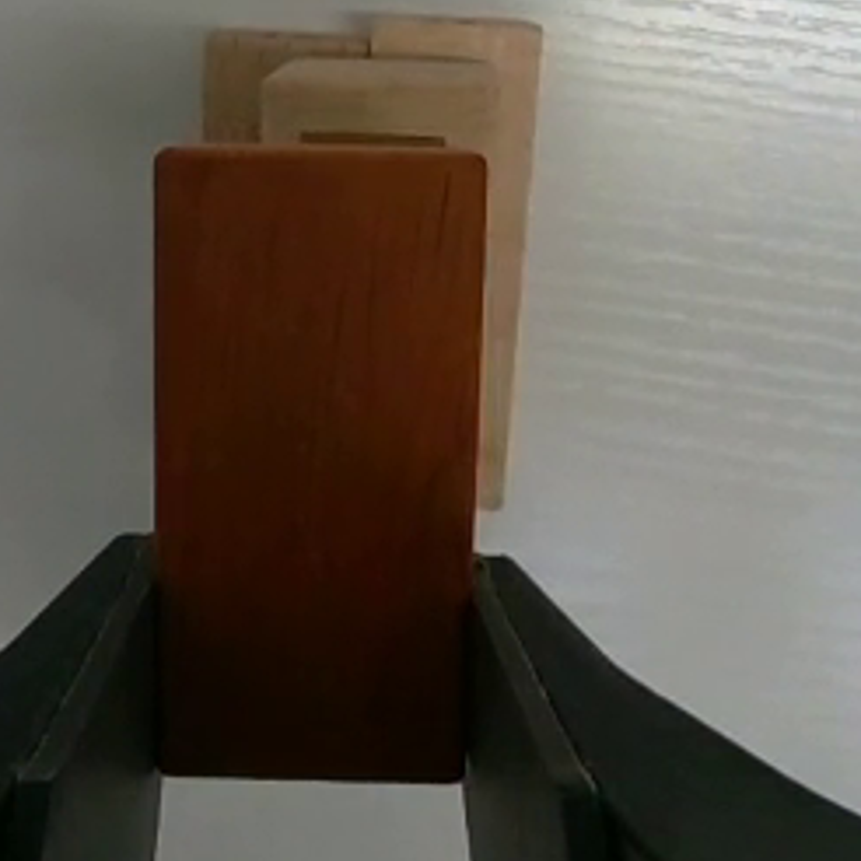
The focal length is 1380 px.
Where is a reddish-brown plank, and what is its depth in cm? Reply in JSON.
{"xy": [316, 271], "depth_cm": 12.2}
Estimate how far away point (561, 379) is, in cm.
22.4
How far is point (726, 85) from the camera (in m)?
0.207
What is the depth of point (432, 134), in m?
0.171
